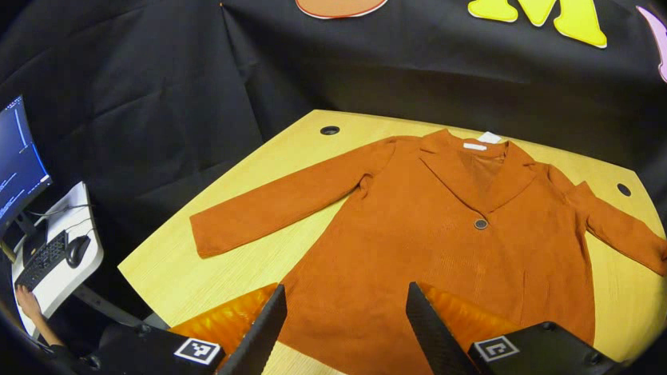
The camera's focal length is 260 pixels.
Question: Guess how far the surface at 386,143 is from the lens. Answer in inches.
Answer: About 22.6 inches

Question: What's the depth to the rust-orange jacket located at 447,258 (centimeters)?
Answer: About 31.0 centimeters

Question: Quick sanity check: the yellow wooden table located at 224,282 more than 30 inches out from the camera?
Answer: No

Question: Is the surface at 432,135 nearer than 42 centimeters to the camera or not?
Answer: No

